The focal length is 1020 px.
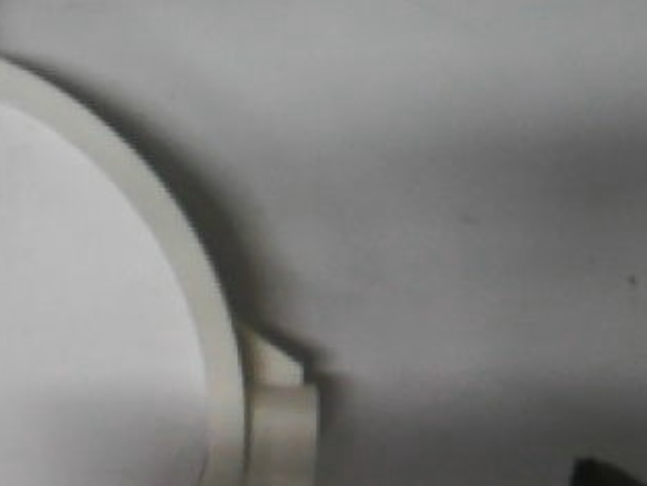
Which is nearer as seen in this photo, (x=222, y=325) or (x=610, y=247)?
(x=222, y=325)

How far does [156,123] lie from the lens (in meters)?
0.180

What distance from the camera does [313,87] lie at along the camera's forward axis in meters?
0.183

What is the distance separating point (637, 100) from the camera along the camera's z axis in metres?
0.188

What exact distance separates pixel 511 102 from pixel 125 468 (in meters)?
0.095

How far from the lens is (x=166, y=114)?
0.180m

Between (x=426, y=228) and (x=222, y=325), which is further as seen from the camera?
(x=426, y=228)

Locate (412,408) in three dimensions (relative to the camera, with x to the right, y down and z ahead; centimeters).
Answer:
(1.6, 3.0, 18.4)

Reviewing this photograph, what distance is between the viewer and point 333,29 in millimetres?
183

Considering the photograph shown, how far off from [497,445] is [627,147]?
5.7 cm

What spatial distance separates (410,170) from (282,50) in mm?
31

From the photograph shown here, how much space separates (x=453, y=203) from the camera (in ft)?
0.607

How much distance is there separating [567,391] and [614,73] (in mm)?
57

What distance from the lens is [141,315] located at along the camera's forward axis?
0.590ft

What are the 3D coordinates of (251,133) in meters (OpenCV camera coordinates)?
(-0.013, -0.020, 0.182)

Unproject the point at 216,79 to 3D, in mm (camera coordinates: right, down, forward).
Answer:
(-19, -29, 181)

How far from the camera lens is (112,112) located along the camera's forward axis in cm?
17.9

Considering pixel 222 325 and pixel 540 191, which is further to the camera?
pixel 540 191

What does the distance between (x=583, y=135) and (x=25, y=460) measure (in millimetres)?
115

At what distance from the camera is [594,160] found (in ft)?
0.614

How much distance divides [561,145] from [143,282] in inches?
3.06
